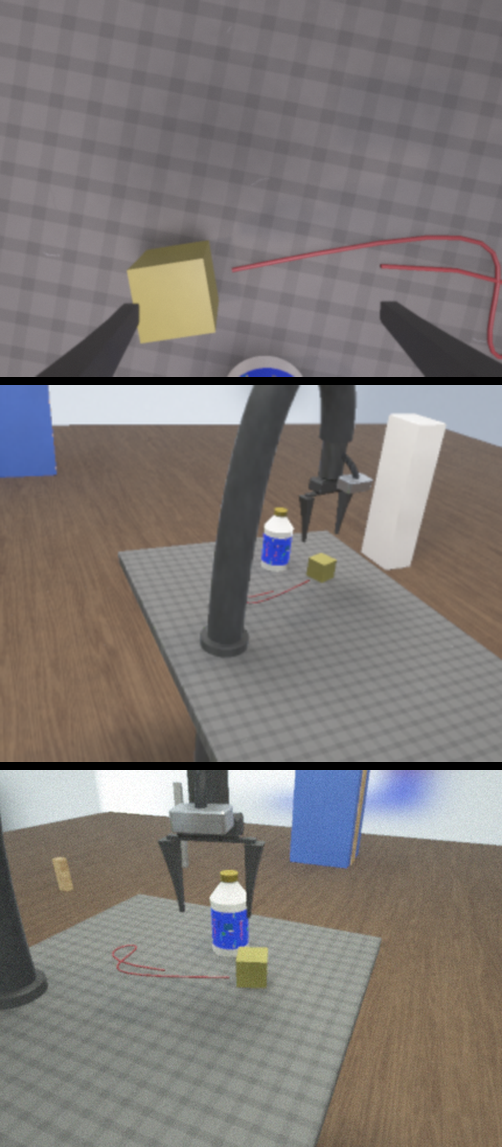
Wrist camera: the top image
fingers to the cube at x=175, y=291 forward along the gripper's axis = 0.074 metres
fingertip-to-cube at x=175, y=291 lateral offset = 0.046 metres to the left
